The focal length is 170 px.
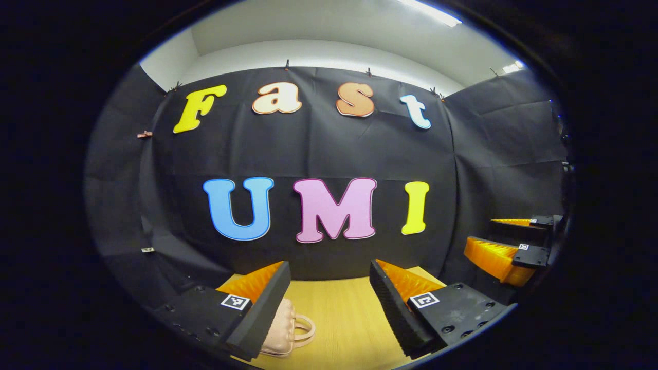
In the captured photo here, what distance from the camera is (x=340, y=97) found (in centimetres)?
73.7

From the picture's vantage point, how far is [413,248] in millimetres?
791

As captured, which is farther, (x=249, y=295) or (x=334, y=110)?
(x=334, y=110)

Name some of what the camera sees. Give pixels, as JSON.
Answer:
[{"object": "table", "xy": [339, 318]}, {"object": "pink suitcase", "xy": [283, 329]}]

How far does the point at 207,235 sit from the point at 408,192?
1032mm

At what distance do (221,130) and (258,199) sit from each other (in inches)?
17.27

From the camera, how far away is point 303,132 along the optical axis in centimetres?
69.3

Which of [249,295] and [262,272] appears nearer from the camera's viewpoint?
[249,295]

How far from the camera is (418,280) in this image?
92mm

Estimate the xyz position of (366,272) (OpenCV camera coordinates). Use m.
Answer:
(0.182, 0.506, 0.773)

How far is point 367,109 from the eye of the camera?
2.483ft

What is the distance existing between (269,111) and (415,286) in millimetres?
845

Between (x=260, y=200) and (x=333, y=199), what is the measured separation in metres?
0.315

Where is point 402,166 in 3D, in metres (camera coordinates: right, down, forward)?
(0.345, -0.125, 0.765)

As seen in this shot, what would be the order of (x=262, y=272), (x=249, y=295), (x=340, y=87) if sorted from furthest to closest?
1. (x=340, y=87)
2. (x=262, y=272)
3. (x=249, y=295)

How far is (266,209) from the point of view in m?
0.661

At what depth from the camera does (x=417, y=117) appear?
0.805 metres

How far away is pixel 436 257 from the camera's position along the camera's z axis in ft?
2.706
